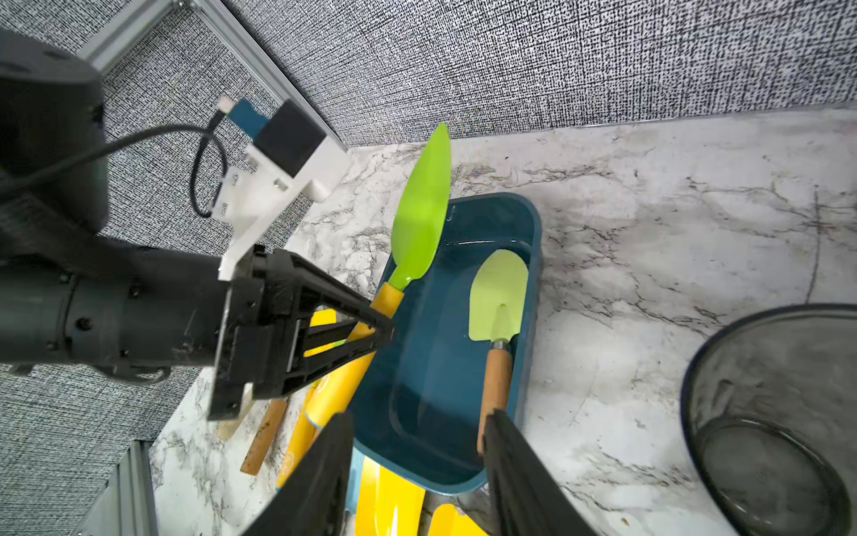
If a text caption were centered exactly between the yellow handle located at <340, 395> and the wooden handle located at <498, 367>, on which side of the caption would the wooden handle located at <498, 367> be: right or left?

right

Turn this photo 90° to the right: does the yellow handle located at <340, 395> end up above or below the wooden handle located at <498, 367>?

above

